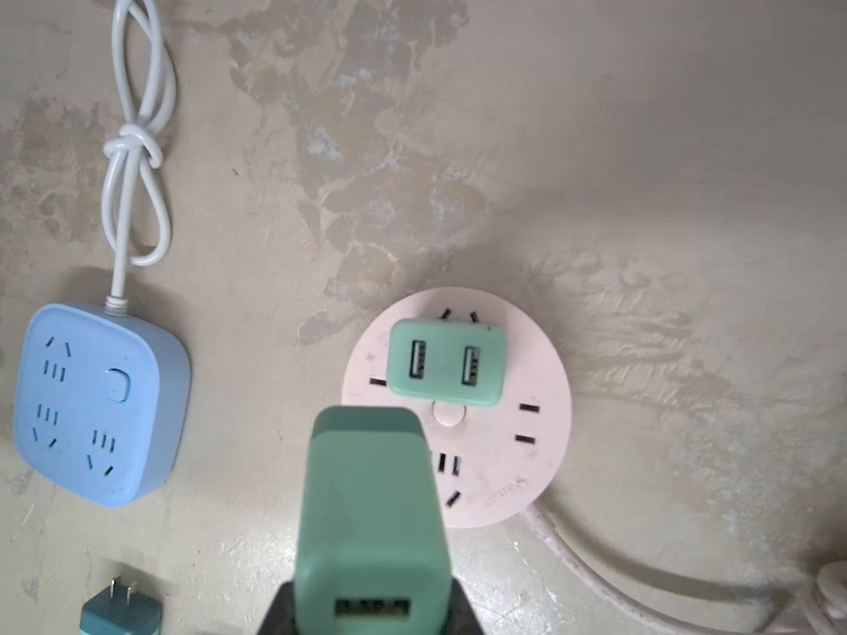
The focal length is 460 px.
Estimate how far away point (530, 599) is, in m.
0.228
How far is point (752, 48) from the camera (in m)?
0.187
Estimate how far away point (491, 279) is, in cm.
22.2
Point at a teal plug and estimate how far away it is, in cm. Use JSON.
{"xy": [371, 546], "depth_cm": 7.7}
